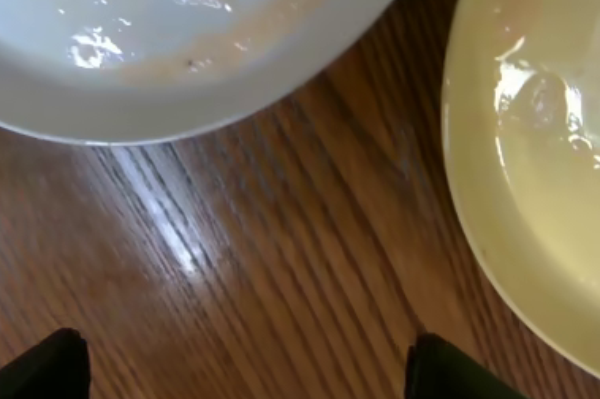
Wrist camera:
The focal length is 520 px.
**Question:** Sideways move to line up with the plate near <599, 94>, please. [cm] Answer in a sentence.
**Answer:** Centering the tool tip on the plate near <599, 94> calls for a sideways translation of 8.5 cm to the right.

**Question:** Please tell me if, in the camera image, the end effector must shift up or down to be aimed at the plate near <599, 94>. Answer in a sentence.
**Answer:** In the gripper's camera frame, the direction toward the plate near <599, 94> is up.

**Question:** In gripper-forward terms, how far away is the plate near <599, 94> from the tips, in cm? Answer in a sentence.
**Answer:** Counting only the direction the gripper points, the plate near <599, 94> is ahead of the jaw tips by 4.8 cm.

